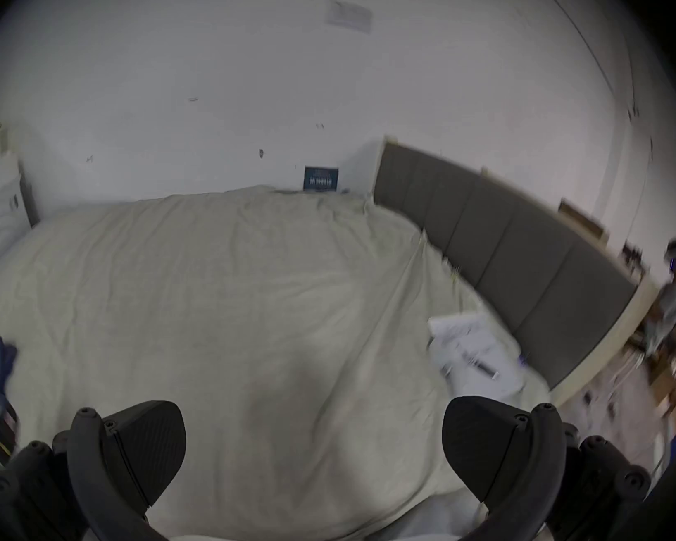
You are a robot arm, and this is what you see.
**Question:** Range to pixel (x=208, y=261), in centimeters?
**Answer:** 52.4 cm

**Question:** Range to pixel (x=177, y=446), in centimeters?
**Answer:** 5.7 cm

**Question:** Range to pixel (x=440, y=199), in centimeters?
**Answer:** 69.2 cm

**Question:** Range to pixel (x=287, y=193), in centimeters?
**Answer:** 102.3 cm

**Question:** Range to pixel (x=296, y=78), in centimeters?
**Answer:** 83.9 cm

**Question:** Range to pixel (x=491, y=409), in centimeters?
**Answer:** 5.8 cm

